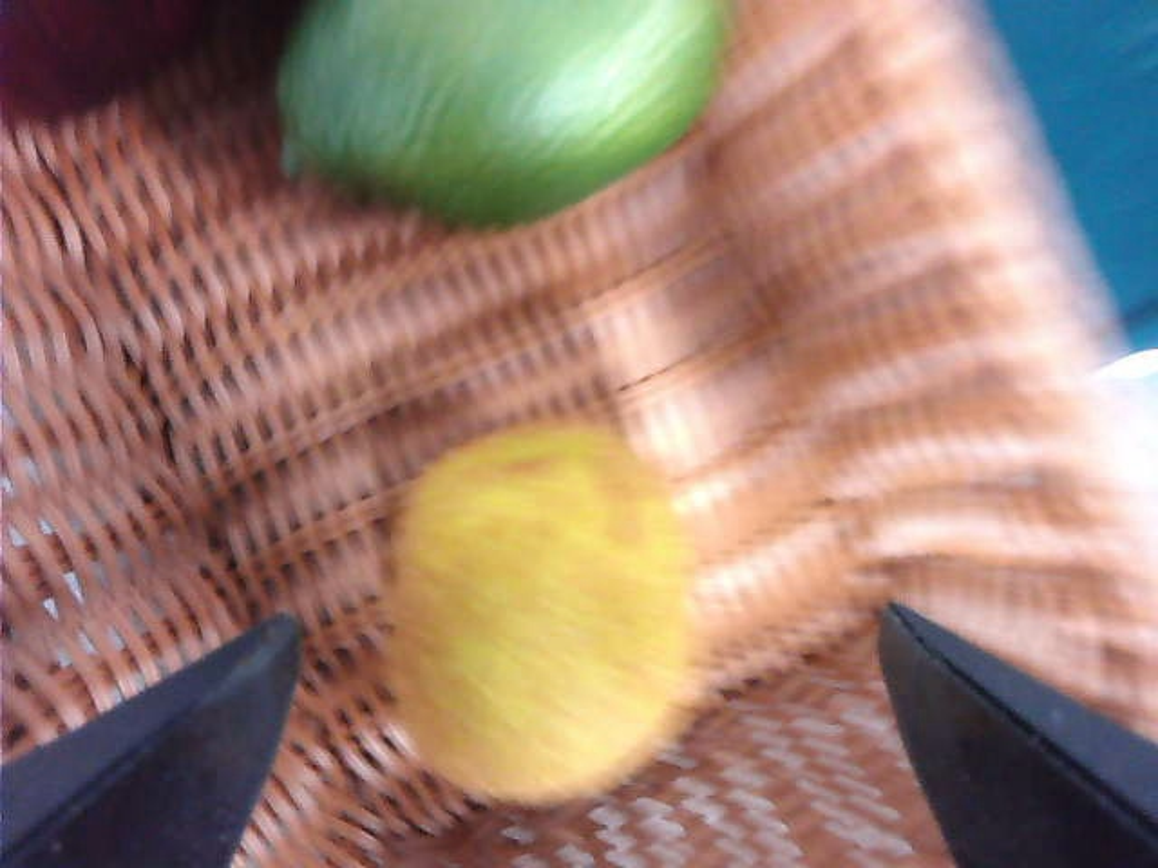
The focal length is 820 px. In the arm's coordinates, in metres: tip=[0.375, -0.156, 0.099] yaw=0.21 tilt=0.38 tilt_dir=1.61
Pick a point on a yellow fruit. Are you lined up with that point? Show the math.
Yellow fruit: pixel (538, 613)
Going straight down, the gripper lands at: (593, 615)
Offset right in the picture ~ -0.009 m
Offset up in the picture ~ 0.000 m
Picture right, in the arm's axes = (cos(yaw), sin(yaw)) = (cos(0.21), sin(0.21)) = (0.978, 0.208)
Picture up, in the arm's axes = (-sin(yaw), cos(yaw)) = (-0.208, 0.978)
Move = offset right * picture right + offset up * picture up = -0.009 * (0.978, 0.208) + 0.000 * (-0.208, 0.978) = (-0.009, -0.002) m
Goal = tip + move = (0.375, -0.156) + (-0.009, -0.002) = (0.366, -0.158) m
Length of the move = sqrt((-0.009)**2 + (-0.002)**2) = 0.009 m
Lined up (within 0.02 m)? 0.009 < 0.02, so yes
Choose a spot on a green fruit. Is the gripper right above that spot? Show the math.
Green fruit: pixel (489, 102)
Going straight down, the gripper lands at: (593, 615)
Offset right in the picture ~ -0.017 m
Offset up in the picture ~ 0.085 m
Picture right, in the arm's axes = (cos(yaw), sin(yaw)) = (cos(0.21), sin(0.21)) = (0.978, 0.208)
Picture up, in the arm's axes = (-sin(yaw), cos(yaw)) = (-0.208, 0.978)
Move = offset right * picture right + offset up * picture up = -0.017 * (0.978, 0.208) + 0.085 * (-0.208, 0.978) = (-0.034, 0.080) m
Goal = tip + move = (0.375, -0.156) + (-0.034, 0.080) = (0.341, -0.076) m
Length of the move = sqrt((-0.034)**2 + 0.080**2) = 0.087 m
Lined up (within 0.02 m)? 0.087 >= 0.02, so no
